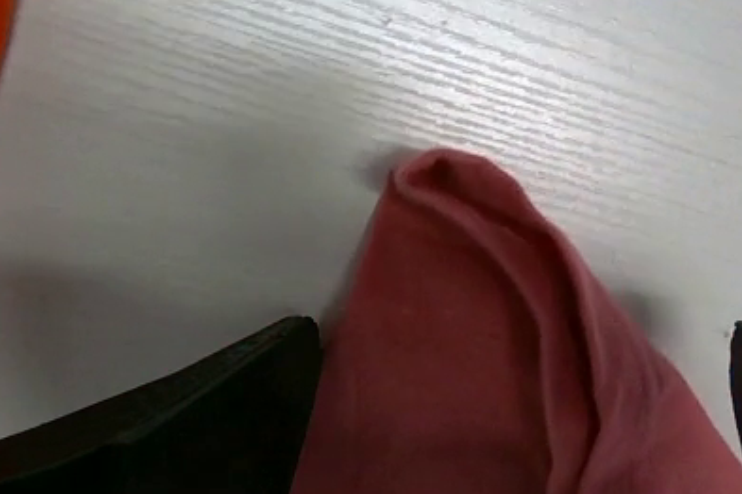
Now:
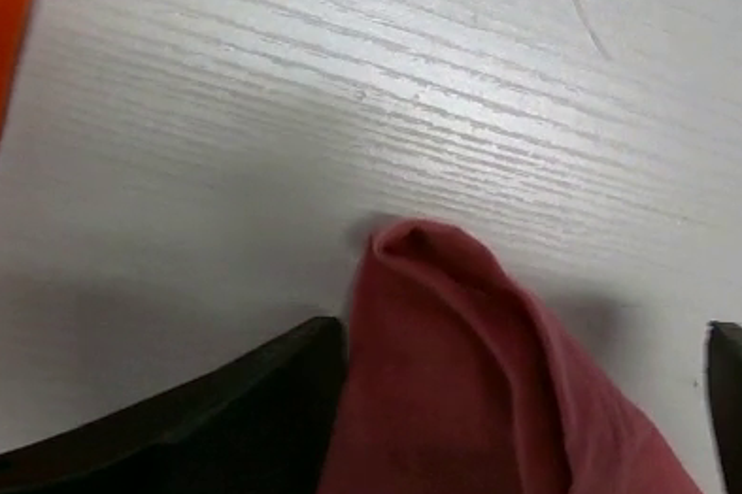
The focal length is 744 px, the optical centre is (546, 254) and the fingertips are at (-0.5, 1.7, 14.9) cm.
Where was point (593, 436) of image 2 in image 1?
[622, 382]
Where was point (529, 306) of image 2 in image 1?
[559, 242]
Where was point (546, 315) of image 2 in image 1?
[576, 255]
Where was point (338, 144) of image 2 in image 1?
[360, 71]
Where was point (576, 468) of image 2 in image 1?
[604, 414]
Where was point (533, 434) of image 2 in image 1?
[561, 380]
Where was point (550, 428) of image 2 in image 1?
[579, 374]
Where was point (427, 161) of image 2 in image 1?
[454, 92]
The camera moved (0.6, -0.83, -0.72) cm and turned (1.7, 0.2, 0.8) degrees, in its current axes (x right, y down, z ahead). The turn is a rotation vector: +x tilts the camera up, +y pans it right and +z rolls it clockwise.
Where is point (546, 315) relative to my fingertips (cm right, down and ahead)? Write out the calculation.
In image 1: (576, 255)
Lens distortion: small
Corrected for the turn = (576, 255) rotated by (-1.7, -0.2, -0.8) degrees = (574, 277)
Disparity in y = 277 - 315 = -38 px
Pixels from centre = 277 - 254 = 23 px
Depth = (focal length * move down - pixels from centre * move ahead) / disparity = (744 * (-0.83) - 23 * (-0.72)) / (-38) = (-617.52 - (-16.56)) / (-38) = -600.96 / (-38) = 15.8 cm
Right of the camera = (x - centre x) * depth / focal length = (546 - 546) * 15.8 / 744 = 0.0 cm
Down from the camera = (y - centre y) * depth / focal length = (315 - 254) * 15.8 / 744 = 1.3 cm
Offset = (right, down, depth) - fingertips = (0.0, 1.3, 15.8) - (-0.5, 1.7, 14.9) = (0.5, -0.4, 0.9) cm
Between the fingers? maybe
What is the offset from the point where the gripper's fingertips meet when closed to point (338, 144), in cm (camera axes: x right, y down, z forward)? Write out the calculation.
In image 1: (360, 71)
Lens distortion: small
Corrected for the turn = (360, 71) rotated by (-1.7, -0.2, -0.8) degrees = (356, 97)
Disparity in y = 97 - 144 = -47 px
Pixels from centre = 97 - 254 = -157 px
Depth = (focal length * move down - pixels from centre * move ahead) / disparity = (744 * (-0.83) - (-157) * (-0.72)) / (-47) = (-617.52 - 113.04) / (-47) = -730.56 / (-47) = 15.5 cm
Right of the camera = (x - centre x) * depth / focal length = (338 - 546) * 15.5 / 744 = -4.3 cm
Down from the camera = (y - centre y) * depth / focal length = (144 - 254) * 15.5 / 744 = -2.3 cm
Offset = (right, down, depth) - fingertips = (-4.3, -2.3, 15.5) - (-0.5, 1.7, 14.9) = (-3.8, -4.0, 0.6) cm
Between the fingers? no
